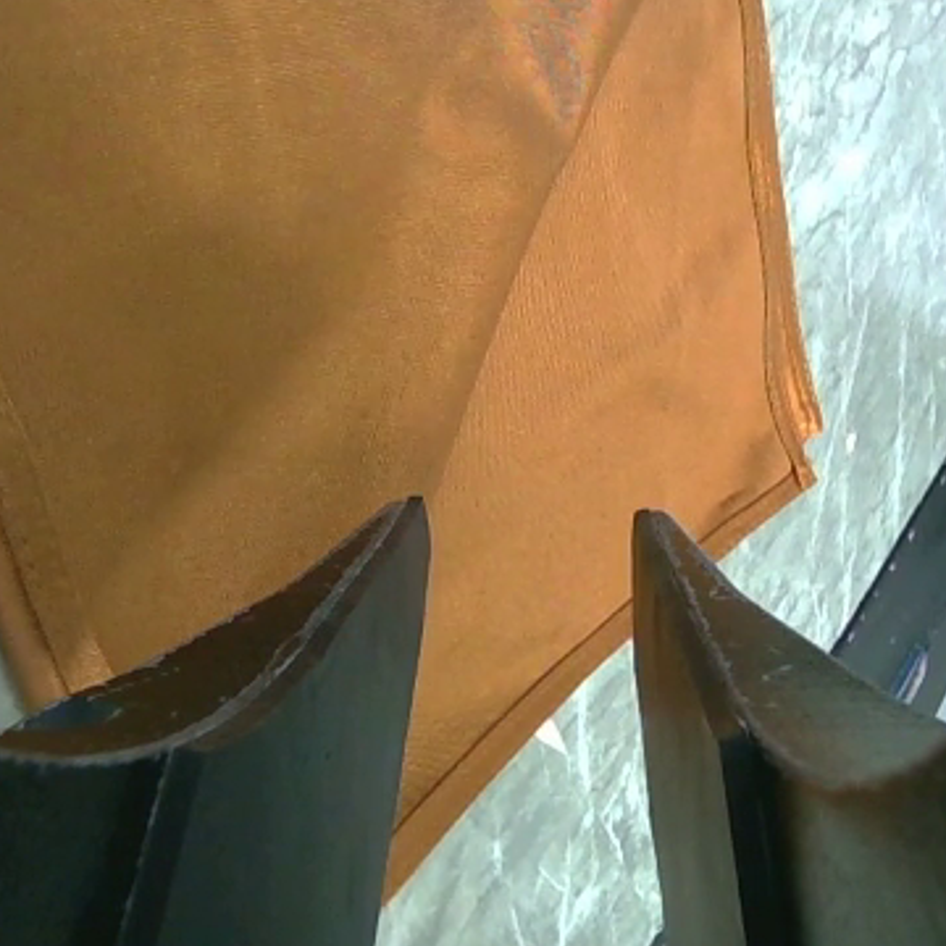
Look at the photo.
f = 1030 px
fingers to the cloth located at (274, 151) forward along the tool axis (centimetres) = 7.1
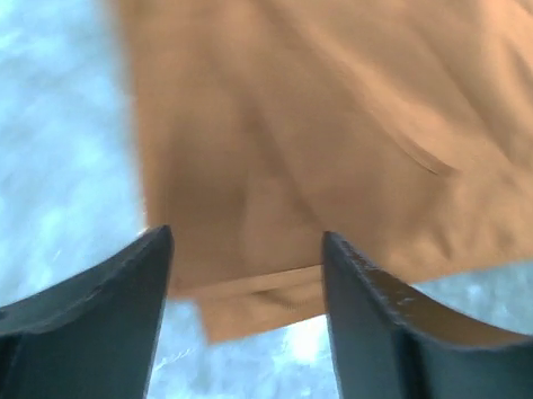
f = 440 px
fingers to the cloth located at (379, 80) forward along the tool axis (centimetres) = 11.4
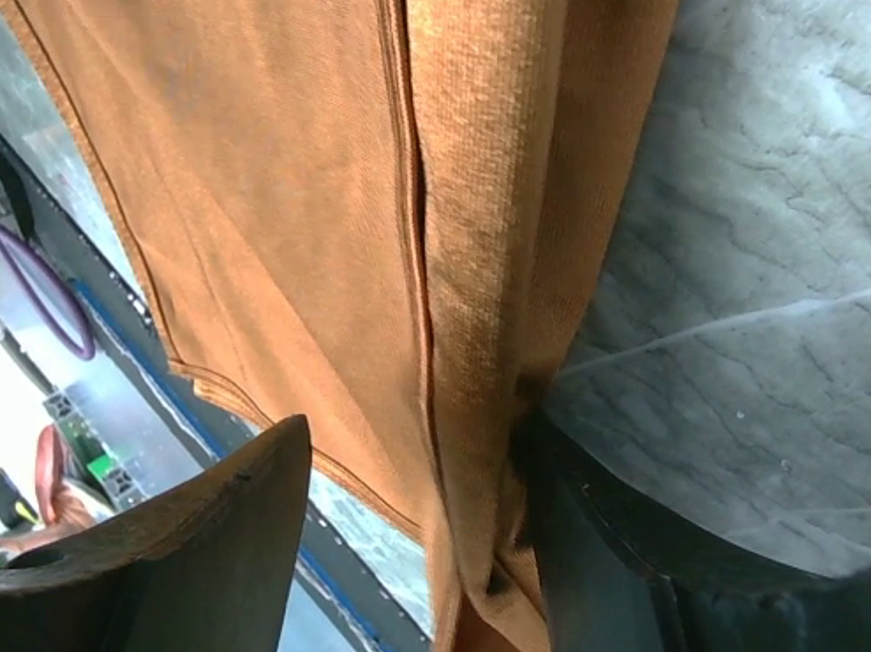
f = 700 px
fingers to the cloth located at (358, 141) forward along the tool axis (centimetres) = 2.6
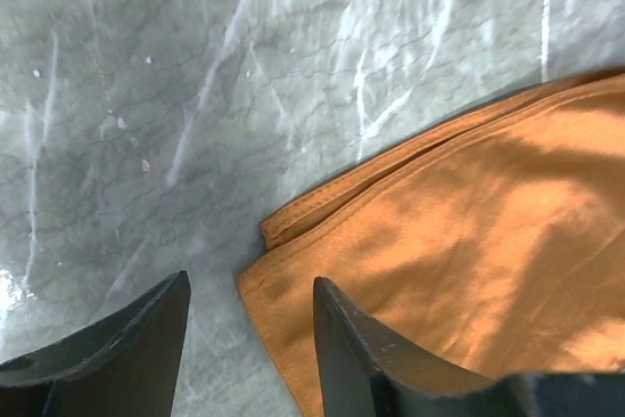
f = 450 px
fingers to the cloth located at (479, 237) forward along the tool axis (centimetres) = 6.8
